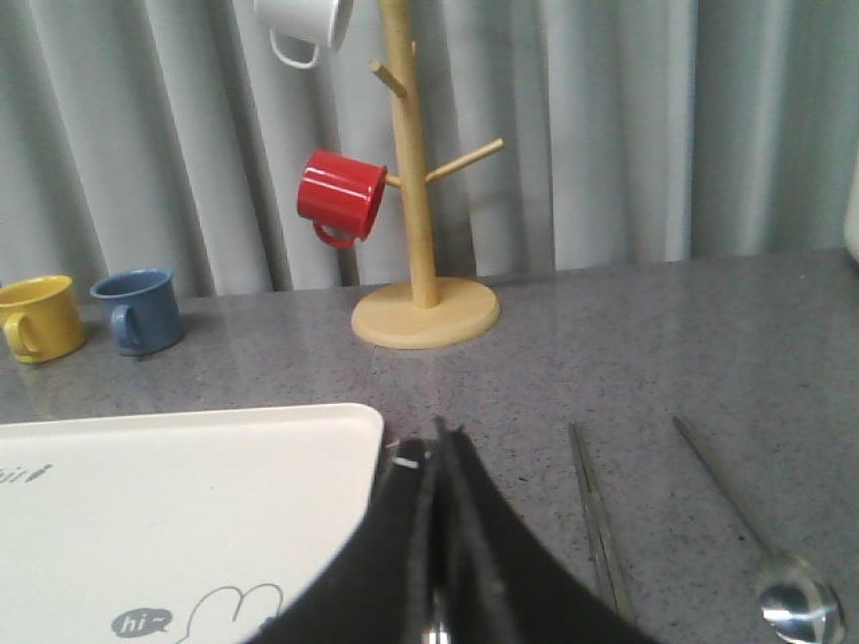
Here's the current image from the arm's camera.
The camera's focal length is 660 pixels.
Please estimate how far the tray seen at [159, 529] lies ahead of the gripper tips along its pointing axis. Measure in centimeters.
The tray seen at [159, 529]: 23.7 centimeters.
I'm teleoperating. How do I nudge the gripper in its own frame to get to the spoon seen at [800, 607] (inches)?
Shift 6.8 inches to the right, 6.7 inches down and 5.7 inches forward.
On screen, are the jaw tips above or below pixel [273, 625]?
In the photo, the jaw tips are above pixel [273, 625].
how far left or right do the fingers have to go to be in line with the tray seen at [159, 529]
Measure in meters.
Maybe 0.169 meters to the left.
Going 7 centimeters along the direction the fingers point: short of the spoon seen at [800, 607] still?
yes
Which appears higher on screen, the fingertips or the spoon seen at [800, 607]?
The fingertips are higher in the image.
